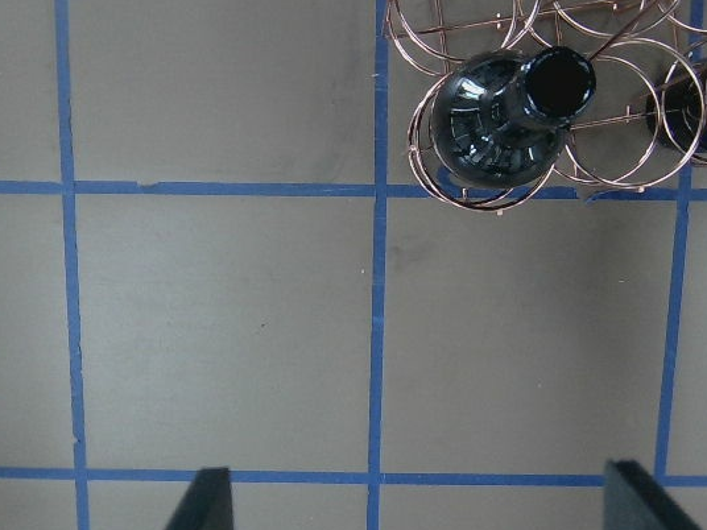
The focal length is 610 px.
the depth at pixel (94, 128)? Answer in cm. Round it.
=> 48
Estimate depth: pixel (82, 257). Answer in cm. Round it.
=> 49
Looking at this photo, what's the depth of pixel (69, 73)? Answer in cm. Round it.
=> 47
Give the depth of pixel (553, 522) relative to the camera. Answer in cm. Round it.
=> 52
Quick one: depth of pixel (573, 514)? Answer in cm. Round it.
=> 51
